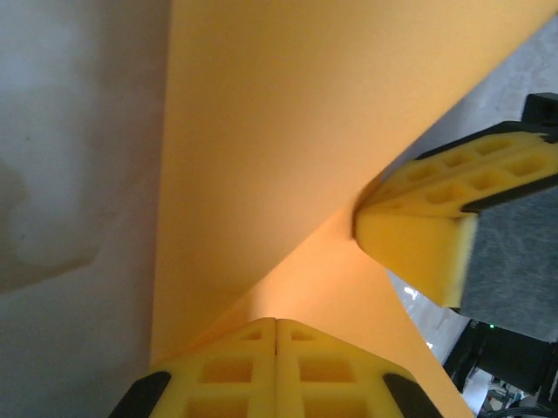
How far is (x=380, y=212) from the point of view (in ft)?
0.371

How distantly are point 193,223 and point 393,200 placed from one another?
0.234ft

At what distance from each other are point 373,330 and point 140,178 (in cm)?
11.6

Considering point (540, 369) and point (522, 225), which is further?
point (540, 369)

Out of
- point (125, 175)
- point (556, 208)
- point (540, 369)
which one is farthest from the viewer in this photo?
point (540, 369)

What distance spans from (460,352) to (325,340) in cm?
35.3

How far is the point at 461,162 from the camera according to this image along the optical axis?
122 mm

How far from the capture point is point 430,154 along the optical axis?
5.25 inches

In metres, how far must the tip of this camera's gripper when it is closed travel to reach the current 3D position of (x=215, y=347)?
0.024

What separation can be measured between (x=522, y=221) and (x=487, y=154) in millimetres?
39

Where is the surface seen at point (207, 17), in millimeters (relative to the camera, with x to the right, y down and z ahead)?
(-12, -35, 61)

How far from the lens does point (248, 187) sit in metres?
0.079

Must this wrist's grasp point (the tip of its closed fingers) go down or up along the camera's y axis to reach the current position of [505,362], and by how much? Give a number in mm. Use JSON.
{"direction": "down", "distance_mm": 123}

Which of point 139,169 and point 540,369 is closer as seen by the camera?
point 139,169

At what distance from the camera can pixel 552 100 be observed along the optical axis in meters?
0.131

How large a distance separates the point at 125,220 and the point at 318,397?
46 millimetres

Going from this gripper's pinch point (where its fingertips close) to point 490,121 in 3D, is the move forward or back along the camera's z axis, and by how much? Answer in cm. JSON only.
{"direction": "forward", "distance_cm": 12.0}

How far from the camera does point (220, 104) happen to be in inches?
2.67

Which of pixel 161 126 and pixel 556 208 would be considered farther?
pixel 556 208

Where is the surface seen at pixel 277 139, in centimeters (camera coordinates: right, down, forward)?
(0.1, -1.7, 8.0)

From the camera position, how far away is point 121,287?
0.215ft

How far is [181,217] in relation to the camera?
70 millimetres

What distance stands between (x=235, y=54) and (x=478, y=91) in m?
0.169

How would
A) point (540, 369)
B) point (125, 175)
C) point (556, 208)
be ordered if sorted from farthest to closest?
1. point (540, 369)
2. point (556, 208)
3. point (125, 175)

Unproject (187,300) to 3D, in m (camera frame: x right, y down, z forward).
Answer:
(-0.019, 0.020, 0.077)

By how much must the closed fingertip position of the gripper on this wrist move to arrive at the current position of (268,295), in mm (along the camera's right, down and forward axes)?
(-2, -10, 5)

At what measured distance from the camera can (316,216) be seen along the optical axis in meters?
0.101
